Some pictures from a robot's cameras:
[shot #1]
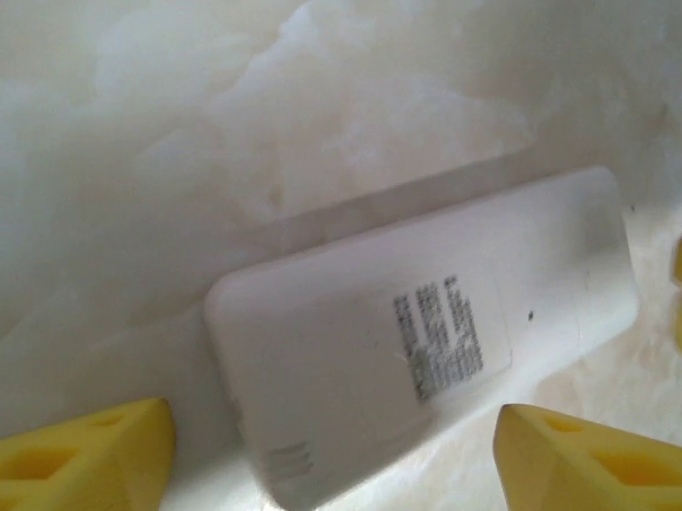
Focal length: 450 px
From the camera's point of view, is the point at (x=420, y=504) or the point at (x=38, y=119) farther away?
the point at (x=420, y=504)
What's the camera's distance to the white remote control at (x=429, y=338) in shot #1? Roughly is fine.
10 cm
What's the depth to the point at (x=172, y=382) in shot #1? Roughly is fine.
9 cm
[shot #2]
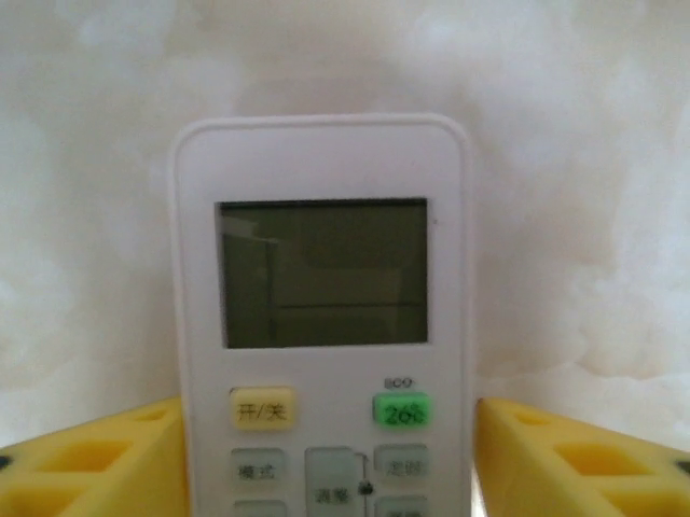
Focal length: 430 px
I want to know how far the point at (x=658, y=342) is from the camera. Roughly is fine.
9 cm
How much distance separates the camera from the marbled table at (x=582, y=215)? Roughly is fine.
9 cm
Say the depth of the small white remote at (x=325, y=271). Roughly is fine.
8 cm
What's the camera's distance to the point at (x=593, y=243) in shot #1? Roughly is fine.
13 cm
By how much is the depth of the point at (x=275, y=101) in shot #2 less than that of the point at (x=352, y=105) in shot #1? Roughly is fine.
3 cm
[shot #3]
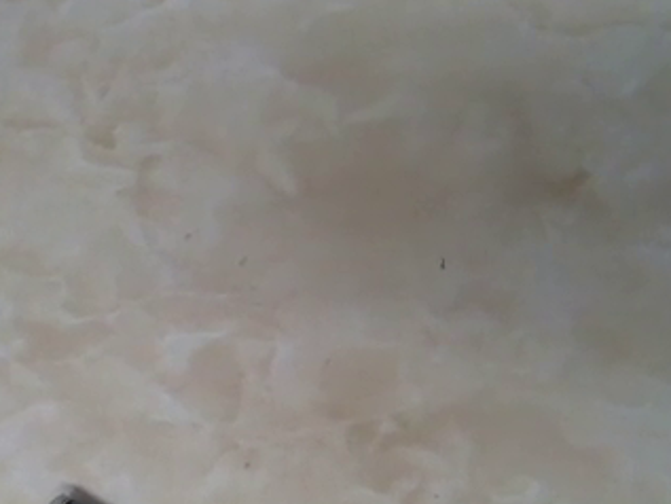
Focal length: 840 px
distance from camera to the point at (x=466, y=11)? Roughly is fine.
27 cm
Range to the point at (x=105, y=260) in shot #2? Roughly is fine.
9 cm
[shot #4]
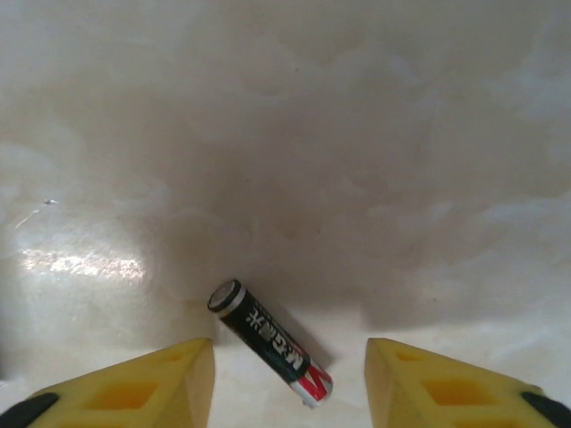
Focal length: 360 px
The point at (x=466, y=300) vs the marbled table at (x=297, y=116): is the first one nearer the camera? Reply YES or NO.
NO
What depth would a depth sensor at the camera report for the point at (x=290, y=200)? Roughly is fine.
9 cm
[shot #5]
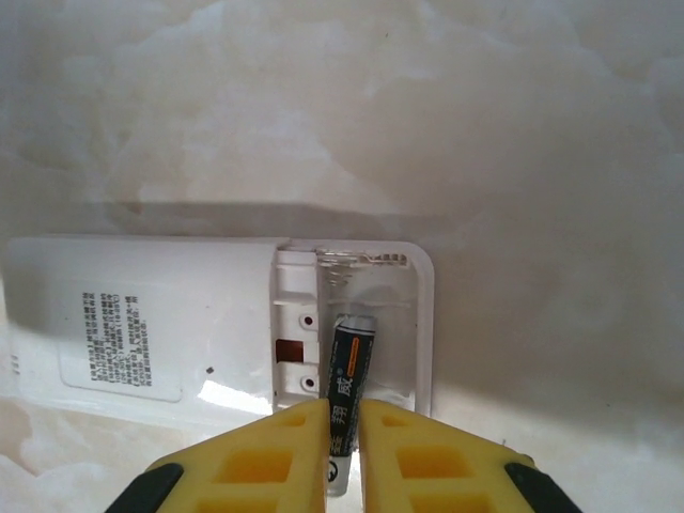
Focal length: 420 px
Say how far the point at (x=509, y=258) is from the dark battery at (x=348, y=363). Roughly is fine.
5 cm
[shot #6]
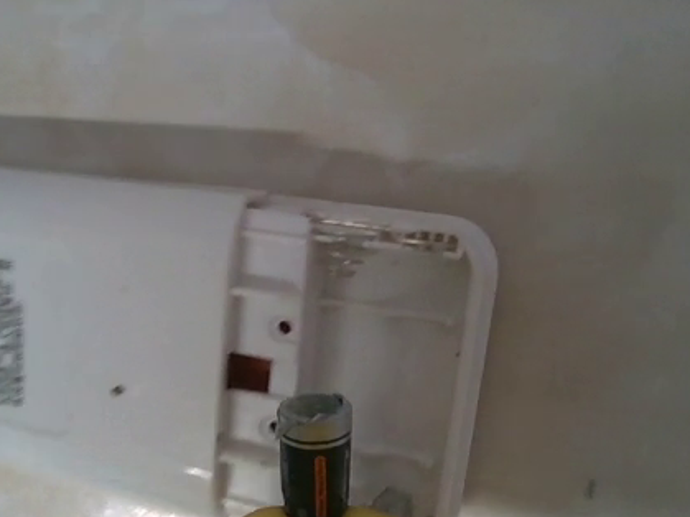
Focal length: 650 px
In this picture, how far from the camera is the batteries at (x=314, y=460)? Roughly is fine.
8 cm
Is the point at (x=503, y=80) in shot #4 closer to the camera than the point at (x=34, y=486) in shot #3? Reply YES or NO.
YES
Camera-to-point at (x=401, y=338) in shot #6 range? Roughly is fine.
11 cm
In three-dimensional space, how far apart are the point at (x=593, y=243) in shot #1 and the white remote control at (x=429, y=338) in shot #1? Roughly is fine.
6 cm
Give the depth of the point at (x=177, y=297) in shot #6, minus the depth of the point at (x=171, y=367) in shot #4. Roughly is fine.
2 cm
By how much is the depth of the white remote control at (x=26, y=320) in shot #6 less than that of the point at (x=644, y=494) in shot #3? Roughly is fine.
12 cm
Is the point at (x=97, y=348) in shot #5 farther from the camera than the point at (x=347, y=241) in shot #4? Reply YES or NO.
YES
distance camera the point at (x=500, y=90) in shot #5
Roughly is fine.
10 cm
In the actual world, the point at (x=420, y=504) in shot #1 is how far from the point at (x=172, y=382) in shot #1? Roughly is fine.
8 cm
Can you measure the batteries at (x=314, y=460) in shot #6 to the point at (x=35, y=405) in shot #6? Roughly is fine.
5 cm
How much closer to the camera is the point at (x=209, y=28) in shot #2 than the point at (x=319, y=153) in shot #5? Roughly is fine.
2 cm
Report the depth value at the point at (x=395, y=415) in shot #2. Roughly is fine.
8 cm
